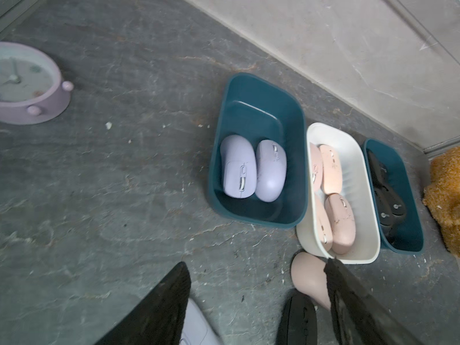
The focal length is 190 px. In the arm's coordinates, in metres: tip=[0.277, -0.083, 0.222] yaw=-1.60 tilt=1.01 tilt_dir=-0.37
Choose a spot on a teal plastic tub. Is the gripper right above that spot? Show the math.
Teal plastic tub: pixel (260, 113)
Going straight down, the gripper lands at: (187, 268)
Error right in the image ≈ 0.104 m
Error up in the image ≈ 0.278 m
Image right, in the arm's axes = (cos(yaw), sin(yaw)) = (cos(-1.60), sin(-1.60)) = (-0.029, -1.000)
Image up, in the arm's axes = (-sin(yaw), cos(yaw)) = (1.000, -0.029)
Move = error right × image right + error up × image up = 0.104 × (-0.029, -1.000) + 0.278 × (1.000, -0.029) = (0.275, -0.112) m
New position = tip + move = (0.277, -0.083) + (0.275, -0.112) = (0.552, -0.195) m
Distance to move = √(0.275² + (-0.112)²) = 0.297 m
Lined up (within 0.02 m)? 0.297 ≥ 0.02, so no
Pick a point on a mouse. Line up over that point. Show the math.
Mouse: pixel (239, 171)
Going straight down, the gripper lands at: (187, 268)
Error right in the image ≈ 0.053 m
Error up in the image ≈ 0.131 m
Image right, in the arm's axes = (cos(yaw), sin(yaw)) = (cos(-1.60), sin(-1.60)) = (-0.029, -1.000)
Image up, in the arm's axes = (-sin(yaw), cos(yaw)) = (1.000, -0.029)
Move = error right × image right + error up × image up = 0.053 × (-0.029, -1.000) + 0.131 × (1.000, -0.029) = (0.129, -0.057) m
New position = tip + move = (0.277, -0.083) + (0.129, -0.057) = (0.406, -0.140) m
Distance to move = √(0.129² + (-0.057)²) = 0.141 m
Lined up already (within 0.02 m)? 0.141 ≥ 0.02, so no
